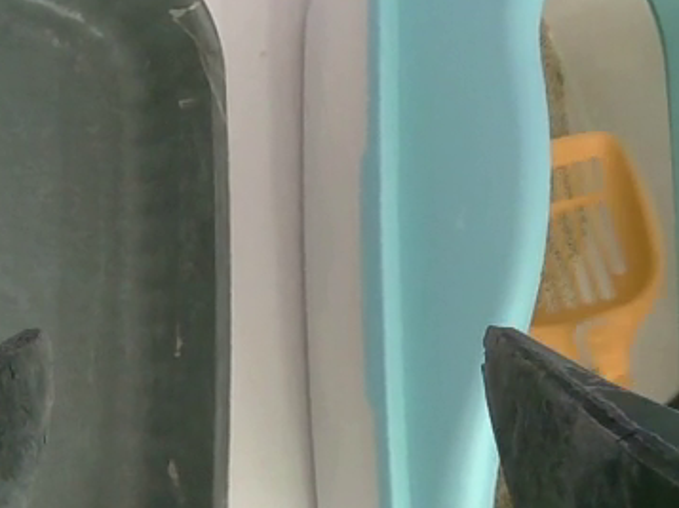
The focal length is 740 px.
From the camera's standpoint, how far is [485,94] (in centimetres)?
34.6

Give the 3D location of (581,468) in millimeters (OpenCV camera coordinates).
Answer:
(34, 30, 106)

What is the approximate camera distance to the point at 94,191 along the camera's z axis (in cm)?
35.7

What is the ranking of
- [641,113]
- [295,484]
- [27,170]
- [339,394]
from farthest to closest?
1. [641,113]
2. [295,484]
3. [339,394]
4. [27,170]

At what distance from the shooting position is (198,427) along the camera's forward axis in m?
0.34

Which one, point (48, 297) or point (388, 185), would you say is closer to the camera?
point (48, 297)

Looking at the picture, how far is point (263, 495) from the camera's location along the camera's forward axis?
1.371 feet

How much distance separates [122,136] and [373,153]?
0.416 feet

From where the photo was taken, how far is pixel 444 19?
360 millimetres

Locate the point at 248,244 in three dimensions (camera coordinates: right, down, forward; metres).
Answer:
(-0.052, -0.005, 0.421)

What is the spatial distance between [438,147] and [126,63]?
0.16 meters

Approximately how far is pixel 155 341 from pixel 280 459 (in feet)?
0.38

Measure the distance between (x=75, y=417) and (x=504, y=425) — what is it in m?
0.26

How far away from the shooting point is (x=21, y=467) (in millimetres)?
126

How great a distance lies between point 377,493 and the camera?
1.199ft

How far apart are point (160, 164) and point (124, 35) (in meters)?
0.07

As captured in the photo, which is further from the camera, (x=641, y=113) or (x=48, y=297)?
(x=641, y=113)

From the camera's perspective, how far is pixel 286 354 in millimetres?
434

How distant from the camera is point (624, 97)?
1.980 ft

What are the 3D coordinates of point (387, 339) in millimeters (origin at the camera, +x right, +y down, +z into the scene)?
(22, 41, 360)

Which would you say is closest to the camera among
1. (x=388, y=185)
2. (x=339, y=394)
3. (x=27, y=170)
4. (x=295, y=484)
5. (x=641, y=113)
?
(x=27, y=170)

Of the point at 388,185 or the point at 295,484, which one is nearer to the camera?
the point at 388,185

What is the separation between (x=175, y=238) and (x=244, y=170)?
84 mm
